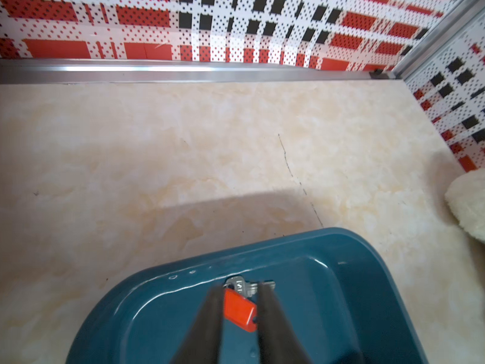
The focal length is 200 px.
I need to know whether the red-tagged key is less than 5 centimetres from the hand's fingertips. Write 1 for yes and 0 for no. 0
